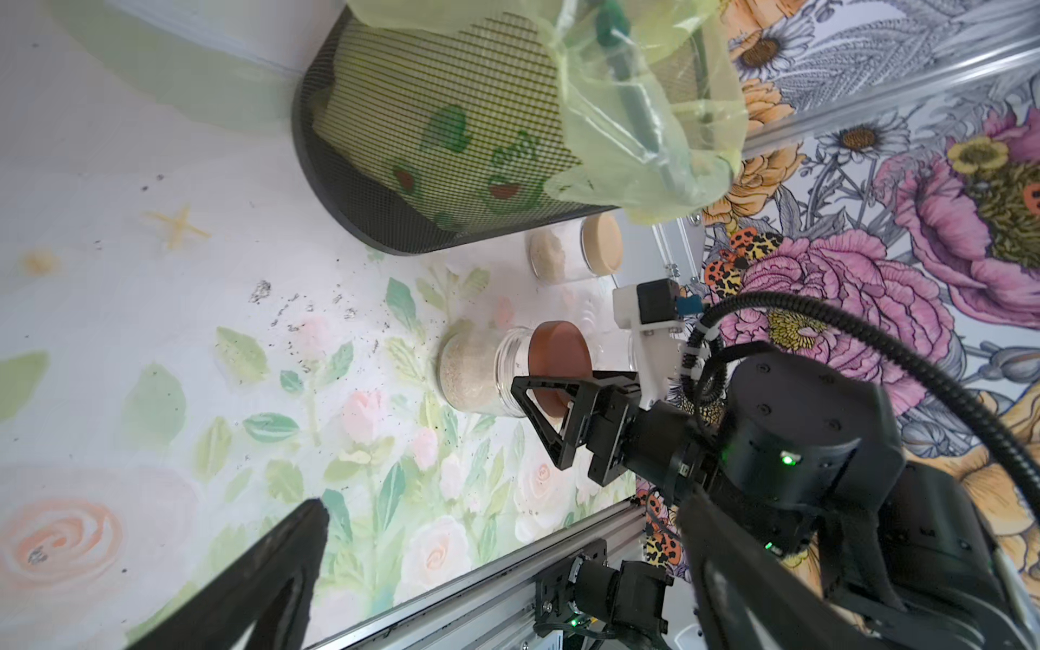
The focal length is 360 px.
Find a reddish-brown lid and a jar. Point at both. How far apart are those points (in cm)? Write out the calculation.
Reddish-brown lid: at (558, 355), depth: about 32.2 cm
Jar: at (485, 357), depth: about 33.8 cm
Difference in the image plane: about 6.5 cm
Depth difference = 33.8 - 32.2 = 1.6 cm
Total distance = sqrt(difference in the image plane^2 + depth difference^2) = sqrt(6.5^2 + 1.6^2) = 6.7 cm
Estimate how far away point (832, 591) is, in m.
0.200
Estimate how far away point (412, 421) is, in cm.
35.5
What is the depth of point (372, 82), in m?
0.220
